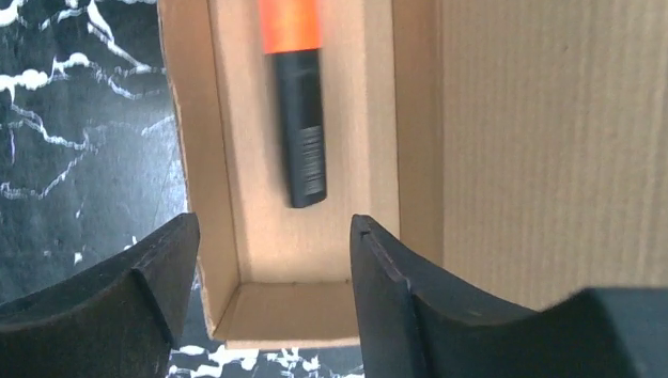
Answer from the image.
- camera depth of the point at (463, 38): 16.8 centimetres
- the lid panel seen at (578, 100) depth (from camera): 14.3 centimetres
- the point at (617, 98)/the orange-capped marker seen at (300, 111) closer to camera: the point at (617, 98)
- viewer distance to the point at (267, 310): 22.7 centimetres
